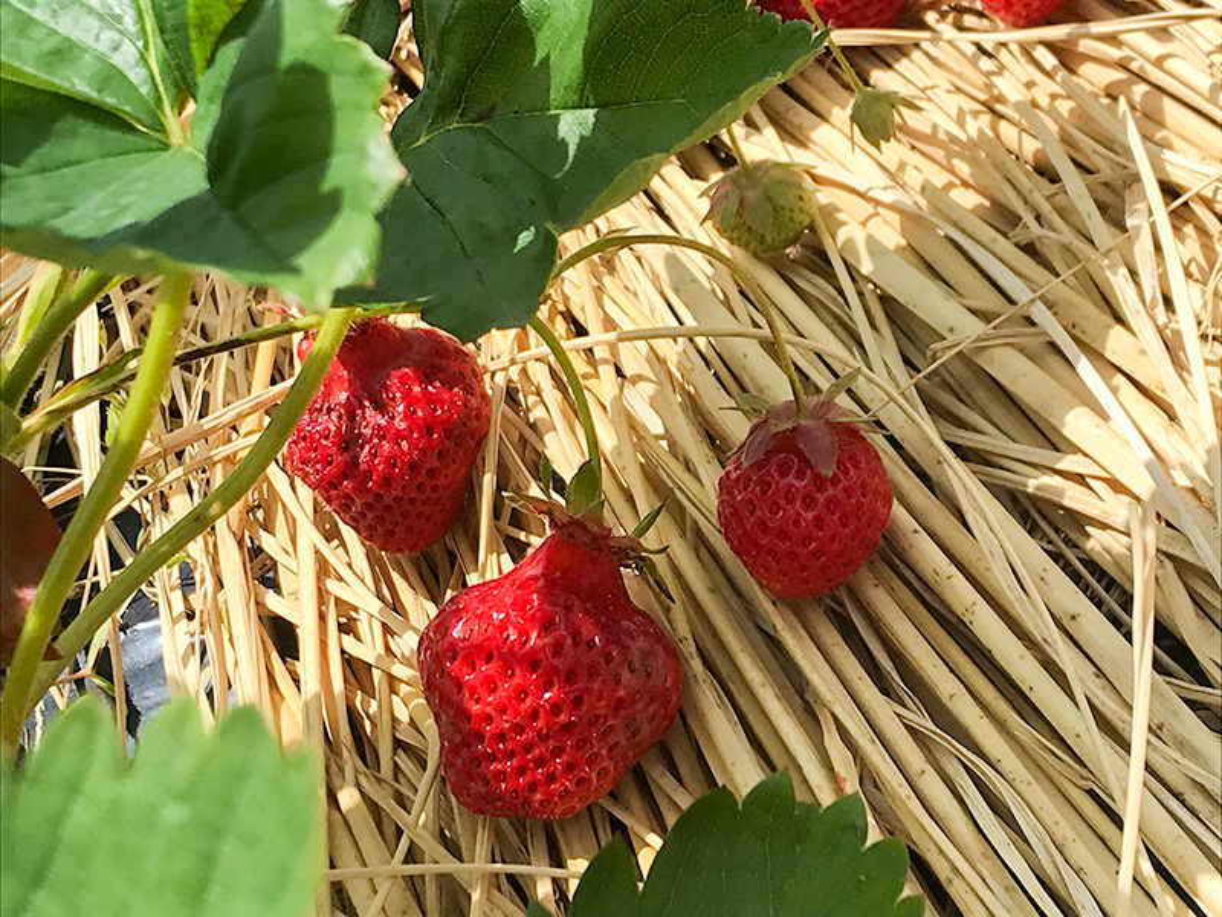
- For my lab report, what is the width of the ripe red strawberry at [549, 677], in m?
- Around 0.038 m.
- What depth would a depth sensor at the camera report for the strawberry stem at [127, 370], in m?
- Around 0.237 m.
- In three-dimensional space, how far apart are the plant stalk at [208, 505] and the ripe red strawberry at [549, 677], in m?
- Around 0.069 m.
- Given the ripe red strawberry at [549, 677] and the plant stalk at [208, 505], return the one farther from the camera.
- The ripe red strawberry.
